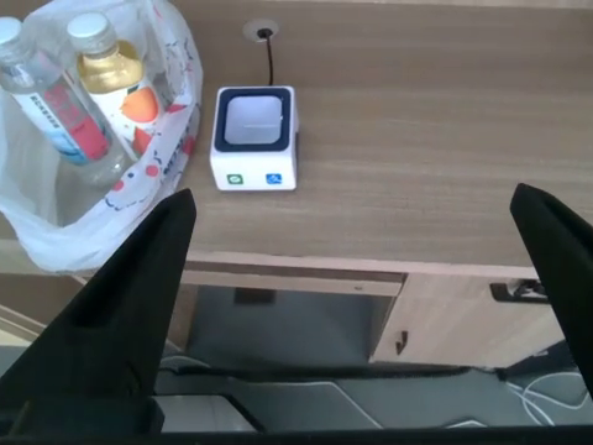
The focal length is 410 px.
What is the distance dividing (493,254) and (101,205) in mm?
412

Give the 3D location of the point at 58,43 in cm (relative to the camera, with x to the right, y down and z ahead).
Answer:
(-31.2, -23.5, 53.5)

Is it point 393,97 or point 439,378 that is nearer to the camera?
point 393,97

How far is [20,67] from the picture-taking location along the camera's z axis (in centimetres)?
37.3

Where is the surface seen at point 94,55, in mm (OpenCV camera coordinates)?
(-196, -163, 395)

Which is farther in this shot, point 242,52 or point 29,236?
point 242,52

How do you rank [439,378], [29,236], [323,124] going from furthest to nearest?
[439,378], [323,124], [29,236]

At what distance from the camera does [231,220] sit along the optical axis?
457 mm

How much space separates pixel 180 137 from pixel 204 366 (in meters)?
0.750

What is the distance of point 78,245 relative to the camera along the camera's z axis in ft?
1.392

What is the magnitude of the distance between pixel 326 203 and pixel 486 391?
807 millimetres

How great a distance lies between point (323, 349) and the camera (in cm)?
105.0

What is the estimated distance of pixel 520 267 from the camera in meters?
0.417

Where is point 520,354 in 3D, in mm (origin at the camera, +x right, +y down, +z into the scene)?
(464, 273, 797)

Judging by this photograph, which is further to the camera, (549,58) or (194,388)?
(194,388)

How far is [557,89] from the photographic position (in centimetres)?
53.7

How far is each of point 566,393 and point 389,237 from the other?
884 mm

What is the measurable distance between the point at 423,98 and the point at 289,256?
0.296 meters

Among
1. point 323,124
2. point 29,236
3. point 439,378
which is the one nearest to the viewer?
point 29,236

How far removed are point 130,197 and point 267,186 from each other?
14.7 cm

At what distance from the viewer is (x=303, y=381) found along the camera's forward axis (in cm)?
101.1

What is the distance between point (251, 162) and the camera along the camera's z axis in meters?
0.447

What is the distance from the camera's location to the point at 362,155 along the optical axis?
494mm
